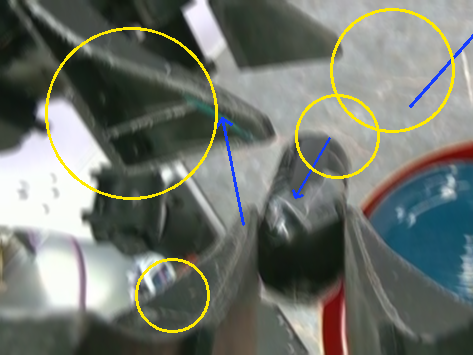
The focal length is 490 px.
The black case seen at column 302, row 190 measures 22 millimetres across.
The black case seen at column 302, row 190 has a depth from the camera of 139 millimetres.
